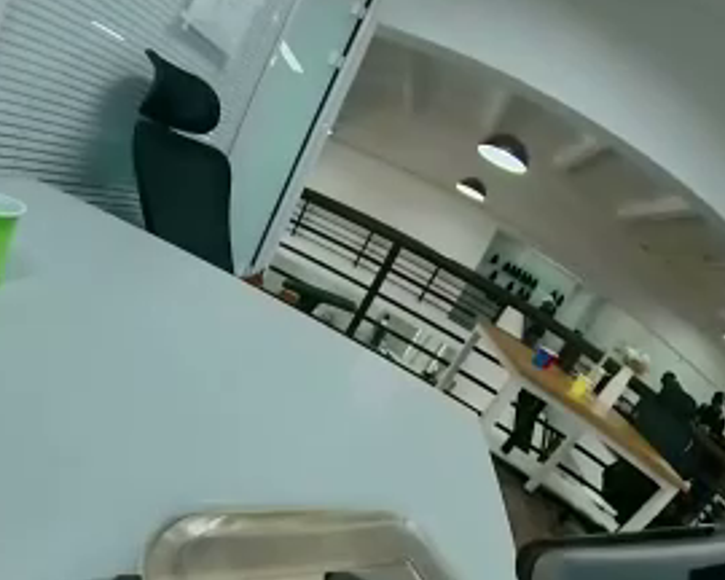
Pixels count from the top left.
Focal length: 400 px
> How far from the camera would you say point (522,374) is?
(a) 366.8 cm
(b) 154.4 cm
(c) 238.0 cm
b
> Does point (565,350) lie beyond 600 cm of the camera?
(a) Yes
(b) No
b
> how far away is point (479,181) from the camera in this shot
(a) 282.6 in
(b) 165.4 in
b
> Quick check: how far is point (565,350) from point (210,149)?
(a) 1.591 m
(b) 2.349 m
b
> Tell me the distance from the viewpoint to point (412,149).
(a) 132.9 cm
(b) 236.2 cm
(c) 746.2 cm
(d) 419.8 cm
d
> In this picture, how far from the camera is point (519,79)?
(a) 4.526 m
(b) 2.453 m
b
